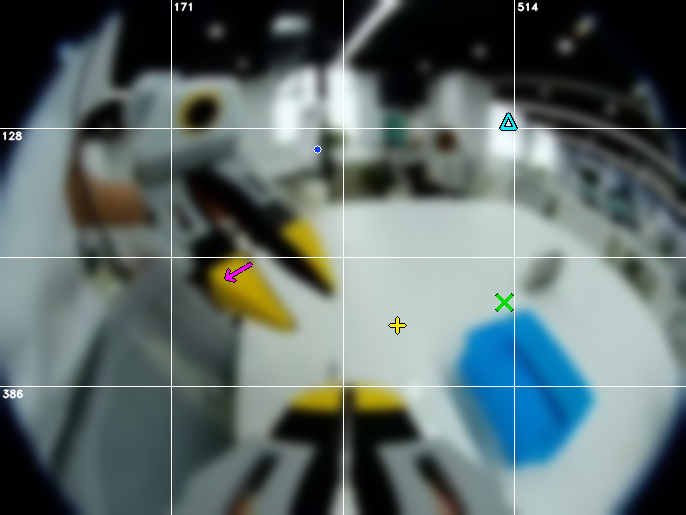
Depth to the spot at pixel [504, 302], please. 0.313 m.
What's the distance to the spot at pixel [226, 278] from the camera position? 0.096 m.
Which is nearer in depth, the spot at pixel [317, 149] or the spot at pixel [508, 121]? The spot at pixel [317, 149].
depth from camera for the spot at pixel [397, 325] 0.290 m.
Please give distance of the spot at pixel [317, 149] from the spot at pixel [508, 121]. 5.717 m.
